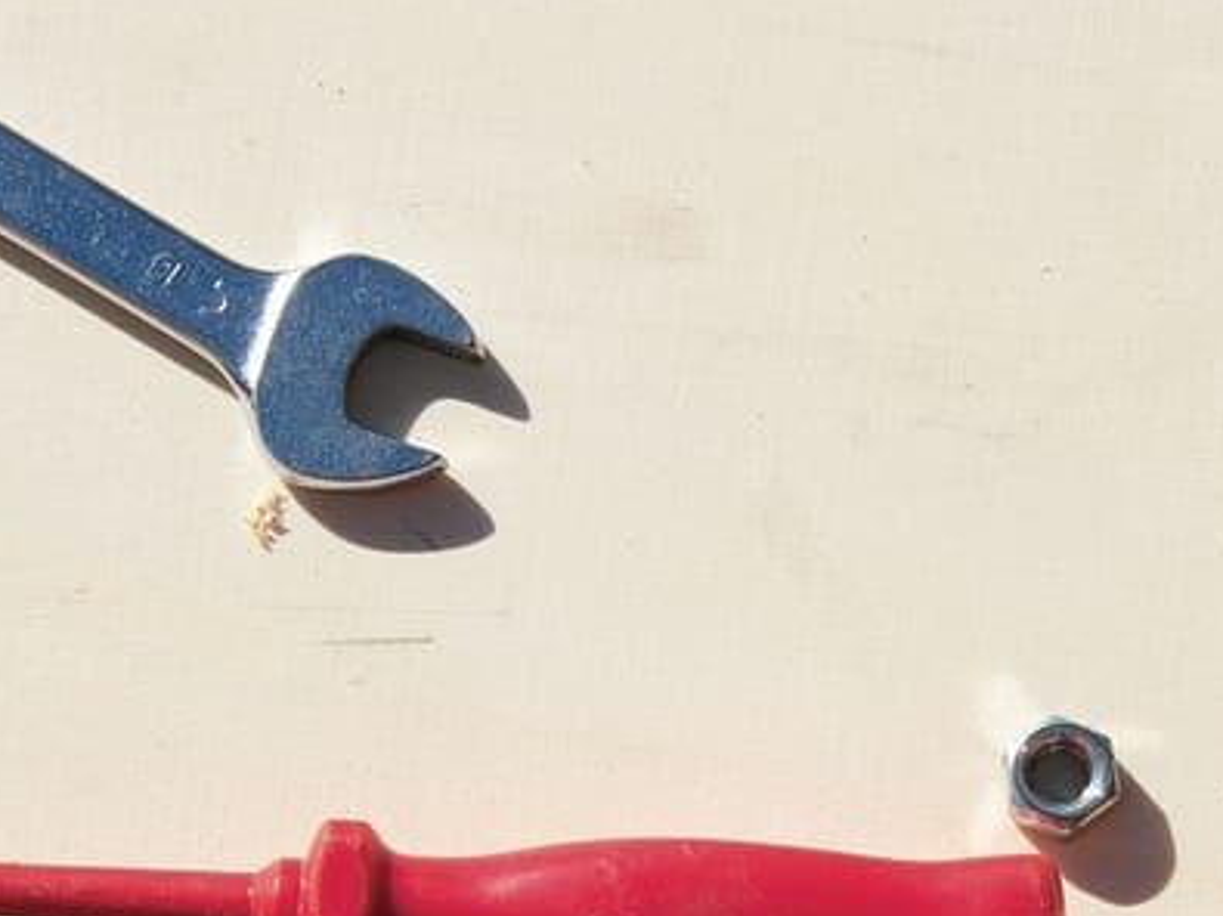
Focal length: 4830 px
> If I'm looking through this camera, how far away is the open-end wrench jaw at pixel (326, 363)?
0.539m.
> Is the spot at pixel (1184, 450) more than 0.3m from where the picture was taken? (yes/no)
Yes.
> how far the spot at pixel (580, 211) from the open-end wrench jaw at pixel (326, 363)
0.035m.
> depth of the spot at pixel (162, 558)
0.542m.
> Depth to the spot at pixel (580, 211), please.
0.550m.
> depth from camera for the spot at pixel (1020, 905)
0.512m.
